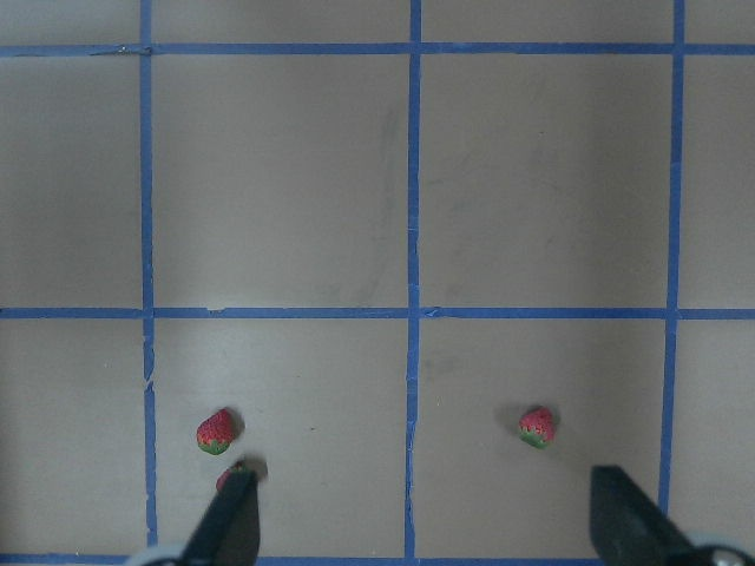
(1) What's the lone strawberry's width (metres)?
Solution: 0.030
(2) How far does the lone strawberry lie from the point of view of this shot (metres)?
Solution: 0.476
